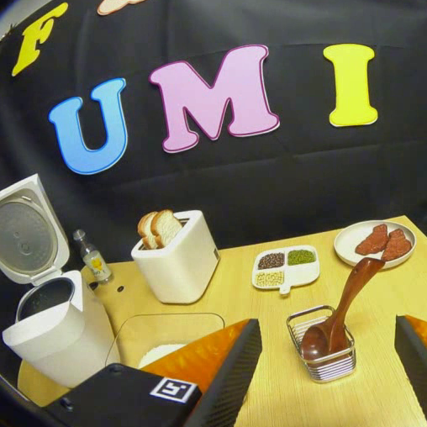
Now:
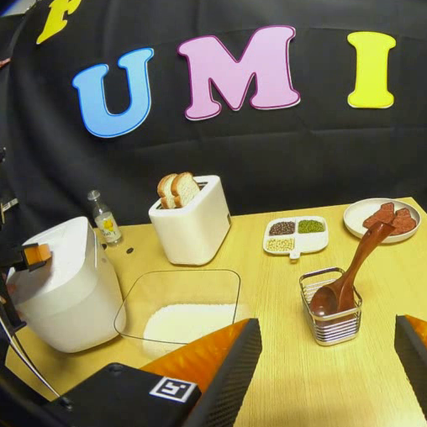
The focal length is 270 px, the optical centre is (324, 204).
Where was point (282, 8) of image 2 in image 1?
[253, 26]
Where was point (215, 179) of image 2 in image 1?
[197, 214]
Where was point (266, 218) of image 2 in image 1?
[253, 250]
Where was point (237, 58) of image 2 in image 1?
[210, 83]
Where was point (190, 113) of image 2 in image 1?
[167, 146]
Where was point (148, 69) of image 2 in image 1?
[121, 100]
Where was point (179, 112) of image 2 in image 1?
[156, 144]
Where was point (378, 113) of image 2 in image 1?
[362, 131]
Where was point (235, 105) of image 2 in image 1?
[213, 134]
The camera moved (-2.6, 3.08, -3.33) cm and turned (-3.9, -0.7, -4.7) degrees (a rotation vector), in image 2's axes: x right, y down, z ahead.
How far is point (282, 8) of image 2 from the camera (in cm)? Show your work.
Match in image 1: (253, 26)
Lens distortion: too large to triangulate
Estimated depth: about 61.8 cm
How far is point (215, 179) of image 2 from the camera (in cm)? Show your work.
Match in image 1: (197, 214)
Lens distortion: too large to triangulate
Estimated depth: about 67.5 cm
